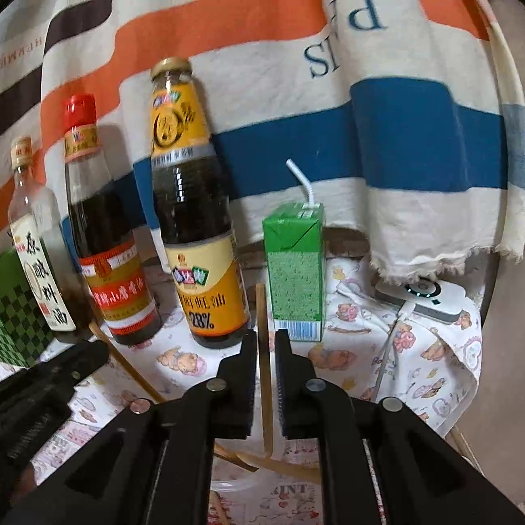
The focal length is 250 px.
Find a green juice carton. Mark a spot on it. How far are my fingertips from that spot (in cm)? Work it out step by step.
Where the fingertips would meet: pixel (268, 340), depth ≈ 12.9 cm
Green juice carton: pixel (296, 270), depth ≈ 17.9 cm
Ahead = object depth − fingertip depth = 17.9 − 12.9 = 5.0 cm
Right of the fingertips ≈ 2.1 cm
Down from the fingertips ≈ -3.8 cm
Straight-line distance = √(ahead² + right² + down²) = √(5.0² + 2.1² + (-3.8)²) = 6.6 cm
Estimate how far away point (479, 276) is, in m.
0.19
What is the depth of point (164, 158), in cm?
14.8
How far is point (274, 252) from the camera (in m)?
0.18
